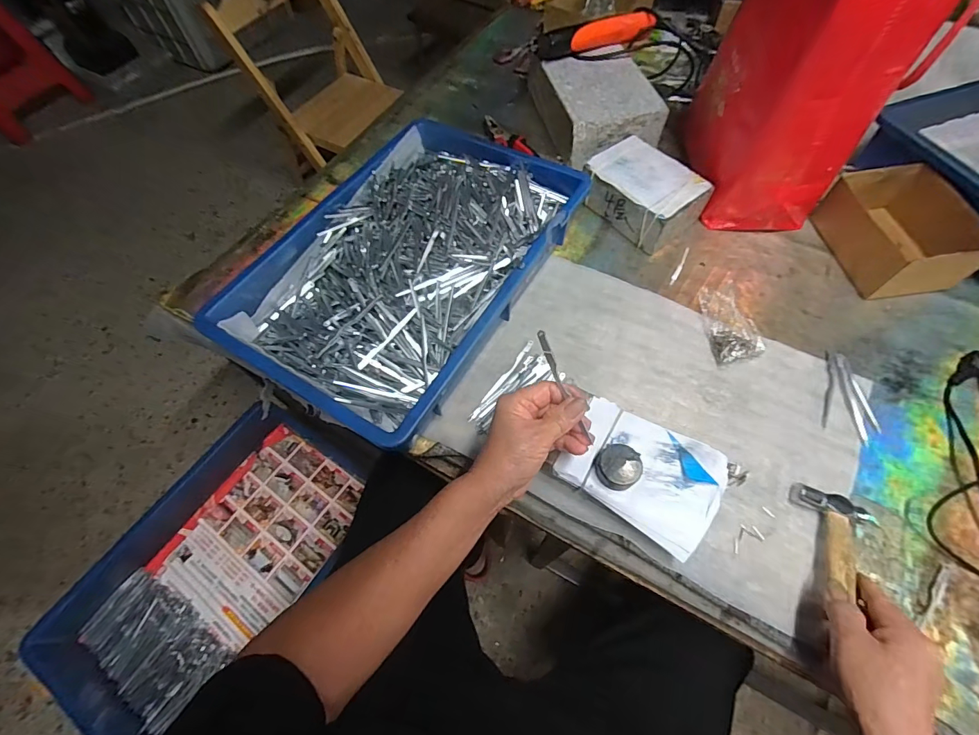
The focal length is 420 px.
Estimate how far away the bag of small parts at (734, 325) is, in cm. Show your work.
Endpoints: (712, 278), (740, 361)
Physical size ≈ 10.5 cm
Size in pixels = √((740 - 712)² + (361 - 278)²) = 88 px
Distance from the camera = focal length · physical size / size in pixels = 420 · 10.5 / 88 = 50.1 cm
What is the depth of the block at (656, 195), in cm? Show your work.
Endpoints: (597, 153), (689, 228)
Physical size ≈ 16.7 cm
Size in pixels = √((689 - 597)² + (228 - 153)²) = 119 px
Distance from the camera = focal length · physical size / size in pixels = 420 · 16.7 / 119 = 58.9 cm
